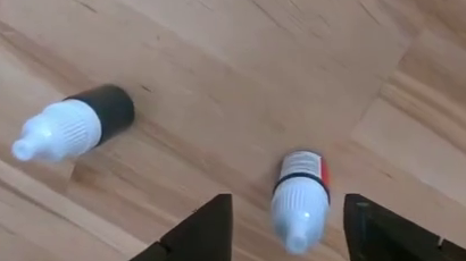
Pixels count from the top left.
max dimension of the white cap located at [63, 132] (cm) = 2.5
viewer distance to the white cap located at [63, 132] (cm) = 10.6
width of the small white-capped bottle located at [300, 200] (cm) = 1.7
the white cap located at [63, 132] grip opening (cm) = 1.7
